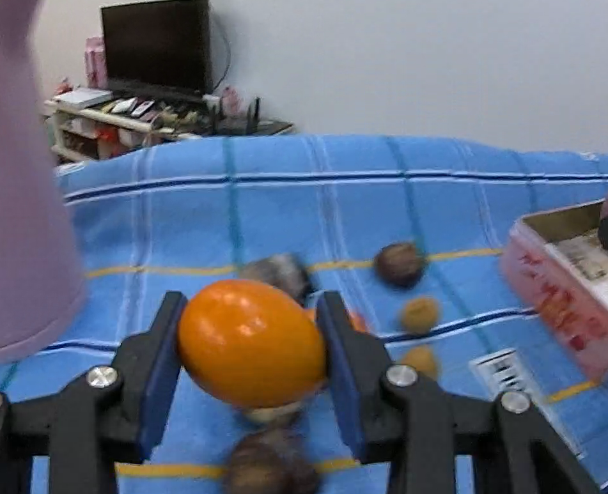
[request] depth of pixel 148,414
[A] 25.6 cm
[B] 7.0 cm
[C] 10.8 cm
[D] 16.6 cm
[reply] B
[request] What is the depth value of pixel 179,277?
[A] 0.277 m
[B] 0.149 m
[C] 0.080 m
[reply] A
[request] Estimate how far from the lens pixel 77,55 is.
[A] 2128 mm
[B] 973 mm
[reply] A
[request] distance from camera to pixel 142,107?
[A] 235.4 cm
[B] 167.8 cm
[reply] B
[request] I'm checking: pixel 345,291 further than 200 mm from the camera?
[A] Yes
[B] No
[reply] A
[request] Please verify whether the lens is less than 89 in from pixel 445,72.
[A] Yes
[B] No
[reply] A
